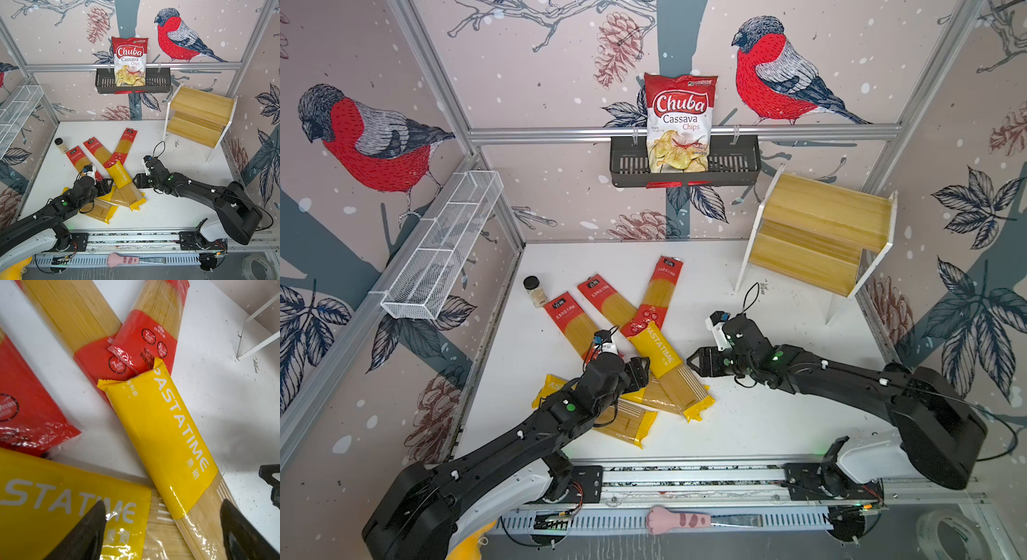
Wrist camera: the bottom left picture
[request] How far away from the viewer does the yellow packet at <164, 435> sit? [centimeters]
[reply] 16.8 cm
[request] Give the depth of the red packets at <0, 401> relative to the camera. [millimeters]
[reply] 120 mm
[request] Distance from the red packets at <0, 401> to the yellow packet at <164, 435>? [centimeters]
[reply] 13.8 cm
